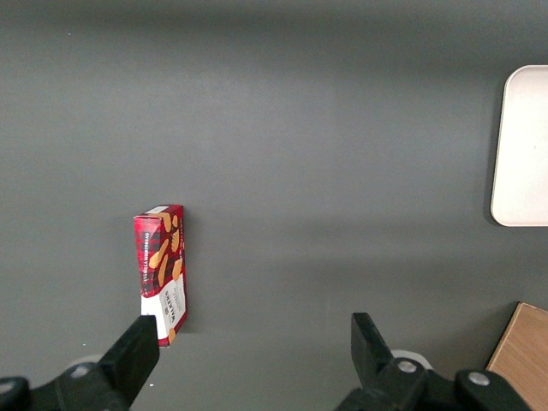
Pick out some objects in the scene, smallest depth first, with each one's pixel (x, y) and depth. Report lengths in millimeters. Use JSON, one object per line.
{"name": "red cookie box", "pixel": [158, 231], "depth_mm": 455}
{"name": "brown wooden block", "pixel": [521, 356], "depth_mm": 537}
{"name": "white tray", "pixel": [520, 198], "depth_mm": 547}

